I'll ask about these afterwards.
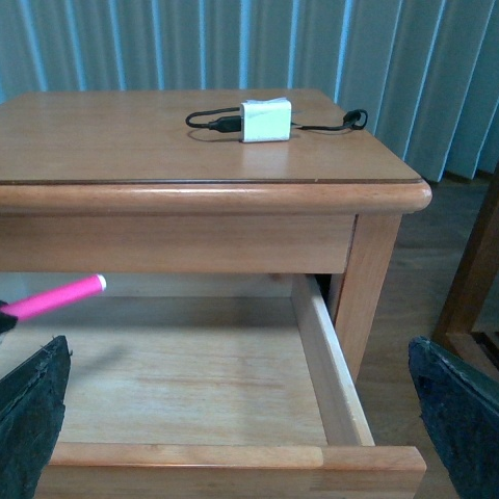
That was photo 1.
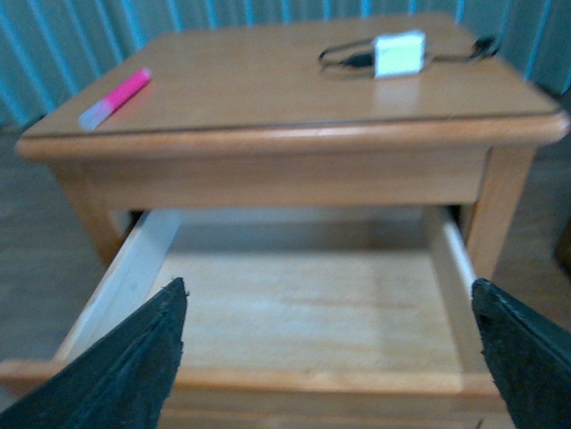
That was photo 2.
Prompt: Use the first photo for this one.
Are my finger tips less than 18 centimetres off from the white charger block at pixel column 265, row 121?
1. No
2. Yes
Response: 1

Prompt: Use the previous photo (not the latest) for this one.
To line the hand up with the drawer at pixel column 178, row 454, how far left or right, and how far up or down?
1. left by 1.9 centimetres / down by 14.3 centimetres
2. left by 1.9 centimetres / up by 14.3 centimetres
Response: 1

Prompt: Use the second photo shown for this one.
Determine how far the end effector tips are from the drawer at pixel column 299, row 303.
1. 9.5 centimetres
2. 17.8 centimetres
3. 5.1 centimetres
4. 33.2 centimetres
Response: 4

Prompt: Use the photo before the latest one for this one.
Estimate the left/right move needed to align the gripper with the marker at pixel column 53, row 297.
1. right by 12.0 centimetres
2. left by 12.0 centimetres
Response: 2

